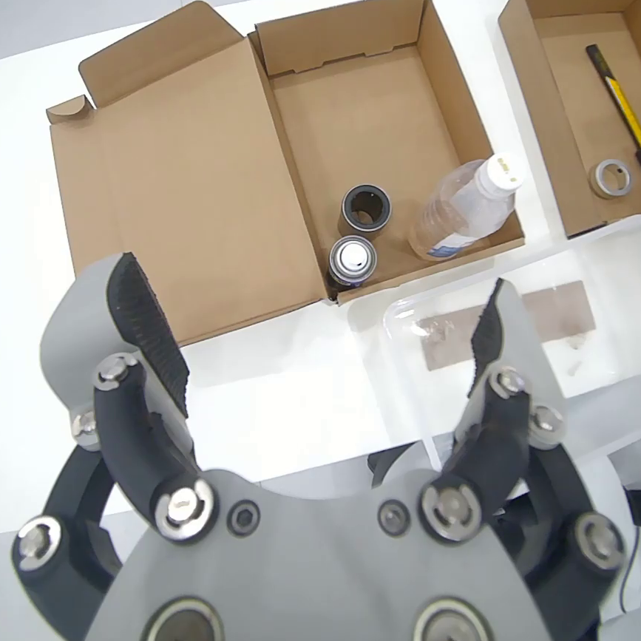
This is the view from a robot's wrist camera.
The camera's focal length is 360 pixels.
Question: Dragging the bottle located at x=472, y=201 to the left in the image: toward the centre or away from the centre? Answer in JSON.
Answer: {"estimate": "toward the centre"}

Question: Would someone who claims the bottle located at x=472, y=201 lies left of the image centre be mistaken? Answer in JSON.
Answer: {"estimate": "yes"}

